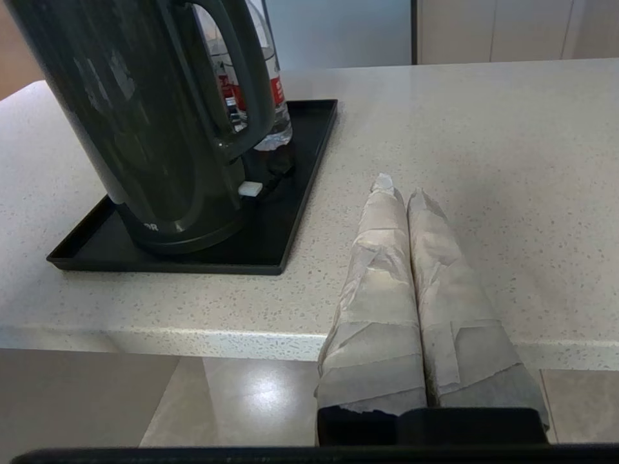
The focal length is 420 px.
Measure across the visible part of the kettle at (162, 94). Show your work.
Physical span ~ 16.6 cm
Edge pixels: (79, 138), (259, 45)
Span in the image = sqrt((259 - 79)**2 + (138 - 45)**2) = 203 px
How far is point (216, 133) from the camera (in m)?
0.369
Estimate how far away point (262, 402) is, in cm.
110.5
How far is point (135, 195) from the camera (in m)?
0.361
